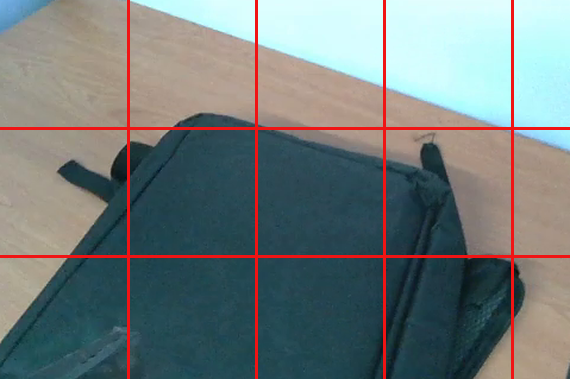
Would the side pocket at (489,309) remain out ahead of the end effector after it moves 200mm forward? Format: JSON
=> {"value": true}
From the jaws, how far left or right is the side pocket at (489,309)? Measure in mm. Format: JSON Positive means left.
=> {"left_mm": -116}
